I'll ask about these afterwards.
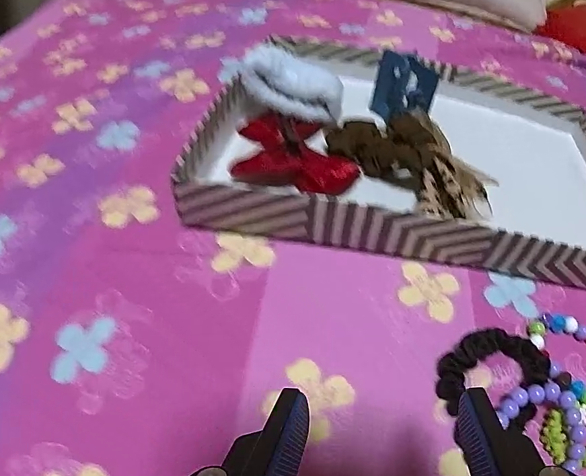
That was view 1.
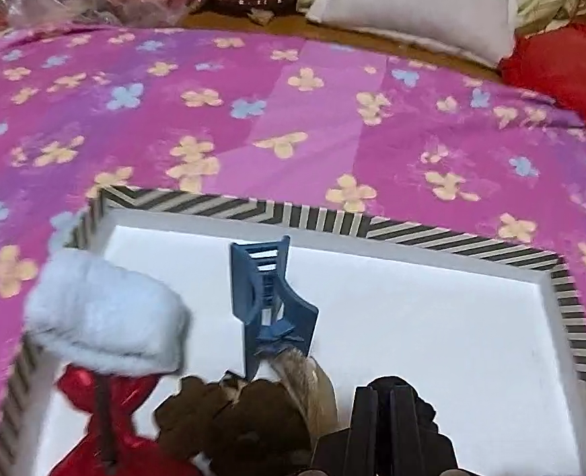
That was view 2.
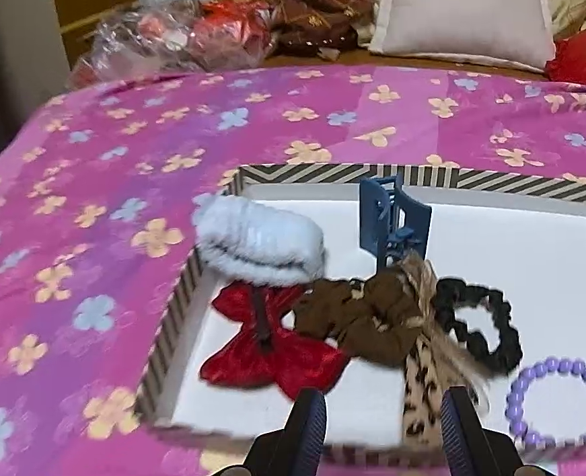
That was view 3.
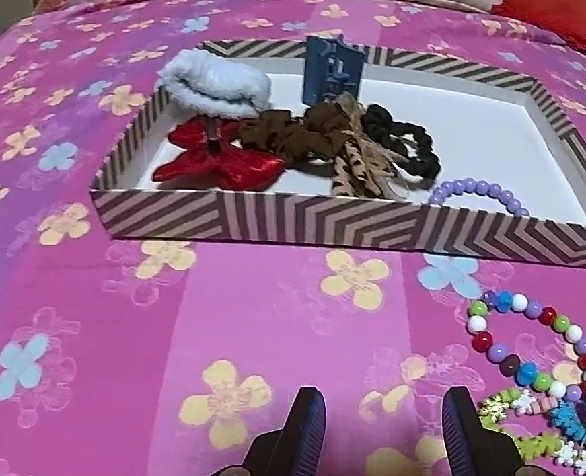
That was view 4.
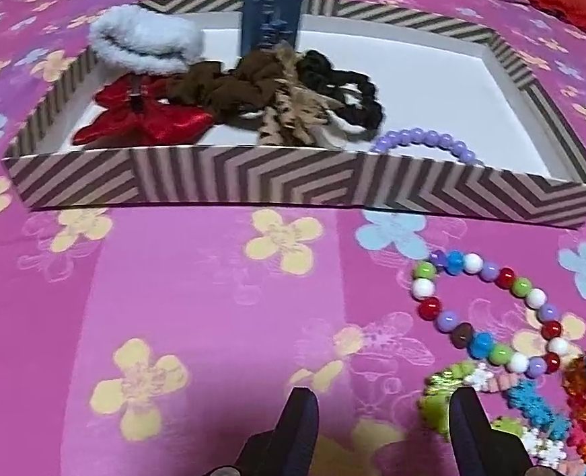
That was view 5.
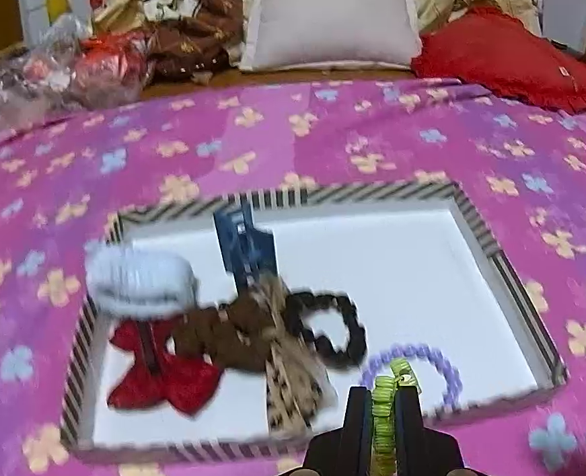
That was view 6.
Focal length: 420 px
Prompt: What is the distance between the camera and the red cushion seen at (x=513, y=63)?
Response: 26.5 in

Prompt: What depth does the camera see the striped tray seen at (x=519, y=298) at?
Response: 10.7 in

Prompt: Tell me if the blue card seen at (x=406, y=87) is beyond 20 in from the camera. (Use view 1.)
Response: no

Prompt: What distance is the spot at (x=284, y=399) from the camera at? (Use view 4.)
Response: 6.7 in

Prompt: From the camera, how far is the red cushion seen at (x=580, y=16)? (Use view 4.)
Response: 23.5 in

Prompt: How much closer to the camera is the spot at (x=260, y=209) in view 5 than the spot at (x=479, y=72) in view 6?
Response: 19.3 in

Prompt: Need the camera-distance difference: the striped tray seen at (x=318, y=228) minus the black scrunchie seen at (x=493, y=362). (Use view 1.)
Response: 1.5 in

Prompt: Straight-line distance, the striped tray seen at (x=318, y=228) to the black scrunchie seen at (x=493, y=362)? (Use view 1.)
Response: 4.7 in

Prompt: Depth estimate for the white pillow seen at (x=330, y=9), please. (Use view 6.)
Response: 32.9 in

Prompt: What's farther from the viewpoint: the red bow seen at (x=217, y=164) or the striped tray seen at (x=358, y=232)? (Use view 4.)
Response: the red bow

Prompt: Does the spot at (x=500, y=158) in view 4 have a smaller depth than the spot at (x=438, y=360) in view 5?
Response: no

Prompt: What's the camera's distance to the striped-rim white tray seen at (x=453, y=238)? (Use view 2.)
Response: 10.1 in

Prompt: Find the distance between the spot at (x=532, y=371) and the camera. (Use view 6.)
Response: 9.8 in

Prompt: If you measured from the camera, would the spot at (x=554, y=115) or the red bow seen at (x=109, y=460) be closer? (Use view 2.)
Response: the red bow seen at (x=109, y=460)

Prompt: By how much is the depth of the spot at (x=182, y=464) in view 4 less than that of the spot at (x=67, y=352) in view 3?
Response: 4.7 in

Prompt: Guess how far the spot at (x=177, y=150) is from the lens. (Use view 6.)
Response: 21.0 in

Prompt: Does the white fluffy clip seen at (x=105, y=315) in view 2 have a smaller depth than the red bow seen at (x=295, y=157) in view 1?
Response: yes

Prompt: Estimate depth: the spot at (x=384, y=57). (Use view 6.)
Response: 33.2 in

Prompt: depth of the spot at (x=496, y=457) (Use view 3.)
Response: 2.8 in

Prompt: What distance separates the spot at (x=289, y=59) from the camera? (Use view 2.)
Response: 19.5 in

